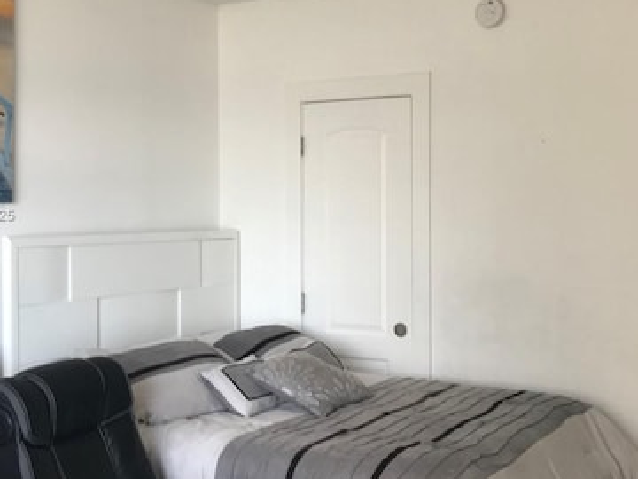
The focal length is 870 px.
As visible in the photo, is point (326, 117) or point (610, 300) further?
point (326, 117)

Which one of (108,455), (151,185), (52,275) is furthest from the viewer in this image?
(151,185)

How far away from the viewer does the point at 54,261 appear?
12.3 feet

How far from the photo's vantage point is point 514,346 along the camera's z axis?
400cm

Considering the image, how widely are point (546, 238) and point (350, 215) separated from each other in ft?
3.42

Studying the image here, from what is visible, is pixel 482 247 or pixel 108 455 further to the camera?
pixel 482 247

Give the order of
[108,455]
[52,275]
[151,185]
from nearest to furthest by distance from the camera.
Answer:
1. [108,455]
2. [52,275]
3. [151,185]

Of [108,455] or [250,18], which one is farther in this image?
[250,18]

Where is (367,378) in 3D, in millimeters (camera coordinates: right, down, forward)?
(238, 674, 4216)

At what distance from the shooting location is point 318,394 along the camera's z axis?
3.60m

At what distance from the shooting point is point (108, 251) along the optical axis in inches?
157

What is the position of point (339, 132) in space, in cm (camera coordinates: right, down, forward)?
(11, -56, 448)

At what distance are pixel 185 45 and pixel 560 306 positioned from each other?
2356 millimetres

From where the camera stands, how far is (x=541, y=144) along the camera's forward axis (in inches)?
154

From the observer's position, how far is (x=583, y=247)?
3.82 metres

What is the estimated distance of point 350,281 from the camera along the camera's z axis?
448 centimetres

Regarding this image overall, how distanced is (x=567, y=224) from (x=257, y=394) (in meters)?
1.56

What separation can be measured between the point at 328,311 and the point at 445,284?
2.29ft

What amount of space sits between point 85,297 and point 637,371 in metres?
2.43

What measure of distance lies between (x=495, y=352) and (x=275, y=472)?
1434 millimetres

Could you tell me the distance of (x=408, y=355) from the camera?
170 inches

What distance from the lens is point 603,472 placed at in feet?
11.0

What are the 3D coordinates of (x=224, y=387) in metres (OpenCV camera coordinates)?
(-0.40, 0.62, 3.68)
